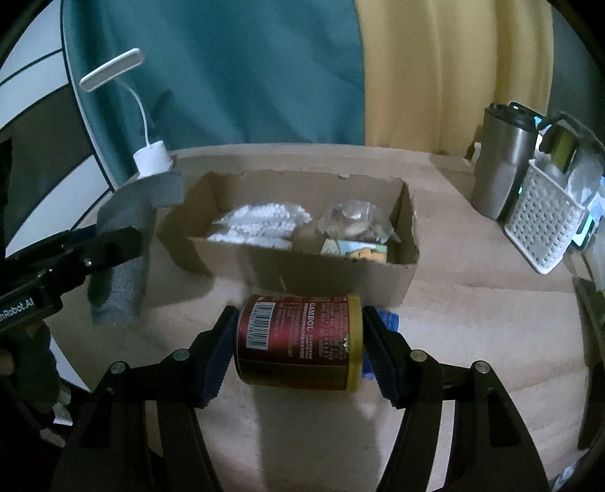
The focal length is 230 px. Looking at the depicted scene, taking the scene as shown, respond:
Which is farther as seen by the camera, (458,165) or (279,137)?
(279,137)

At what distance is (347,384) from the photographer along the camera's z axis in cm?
9.3

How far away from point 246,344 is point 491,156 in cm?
34.6

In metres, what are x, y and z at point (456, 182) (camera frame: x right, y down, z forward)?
(0.277, -0.116, 0.335)

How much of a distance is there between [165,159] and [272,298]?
0.532 metres

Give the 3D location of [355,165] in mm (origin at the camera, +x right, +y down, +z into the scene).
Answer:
(101, -150, 399)

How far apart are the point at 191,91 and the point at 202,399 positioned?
1.986 feet

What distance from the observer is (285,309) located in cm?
11.1

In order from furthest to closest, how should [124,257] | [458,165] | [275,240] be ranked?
[458,165]
[275,240]
[124,257]

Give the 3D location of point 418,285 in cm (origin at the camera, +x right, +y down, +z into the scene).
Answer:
(12.1, 3.8, 21.5)

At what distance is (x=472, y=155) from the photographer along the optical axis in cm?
39.4

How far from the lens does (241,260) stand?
0.205 m

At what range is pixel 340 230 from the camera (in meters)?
0.229

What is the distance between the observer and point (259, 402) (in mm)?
159

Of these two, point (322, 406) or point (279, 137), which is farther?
point (279, 137)

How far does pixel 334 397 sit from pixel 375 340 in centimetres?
10.3

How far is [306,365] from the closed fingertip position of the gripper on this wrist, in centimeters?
3.8

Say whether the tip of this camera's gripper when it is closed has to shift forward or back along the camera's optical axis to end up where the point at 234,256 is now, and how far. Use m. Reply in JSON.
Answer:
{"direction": "forward", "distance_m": 0.073}

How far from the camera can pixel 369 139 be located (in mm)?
449

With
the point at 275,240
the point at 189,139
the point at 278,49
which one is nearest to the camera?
the point at 275,240

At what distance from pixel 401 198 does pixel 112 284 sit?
0.896 ft

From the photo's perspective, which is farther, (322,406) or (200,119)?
(200,119)

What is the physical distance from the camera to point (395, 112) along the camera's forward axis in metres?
0.379

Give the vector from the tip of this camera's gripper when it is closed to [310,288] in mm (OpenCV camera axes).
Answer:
(8, 0, 83)

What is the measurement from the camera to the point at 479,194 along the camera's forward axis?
0.265 meters

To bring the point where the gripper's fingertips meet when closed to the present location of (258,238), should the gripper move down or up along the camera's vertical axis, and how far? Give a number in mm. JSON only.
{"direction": "up", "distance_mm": 46}

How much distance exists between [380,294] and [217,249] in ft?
0.484
